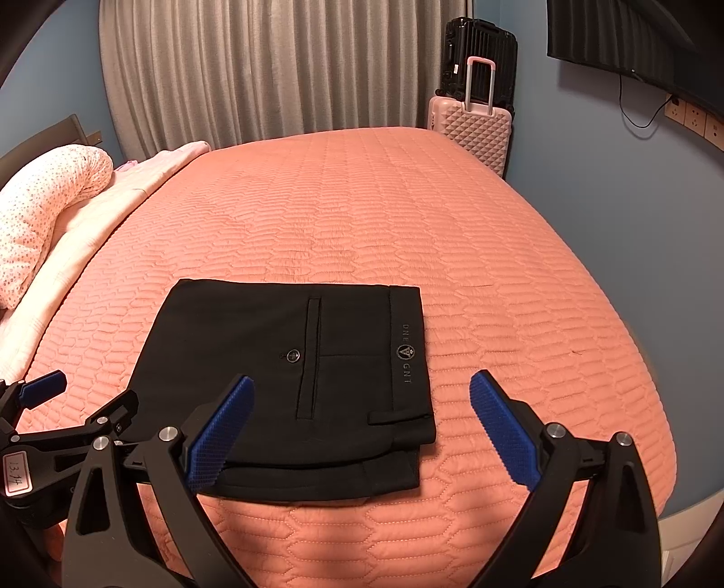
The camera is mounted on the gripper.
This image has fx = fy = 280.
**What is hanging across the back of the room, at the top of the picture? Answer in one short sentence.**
It is a grey curtain.

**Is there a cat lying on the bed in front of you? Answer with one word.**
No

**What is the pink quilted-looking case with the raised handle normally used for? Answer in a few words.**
Carrying belongings when travelling

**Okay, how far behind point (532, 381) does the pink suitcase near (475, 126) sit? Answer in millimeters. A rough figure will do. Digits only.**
895

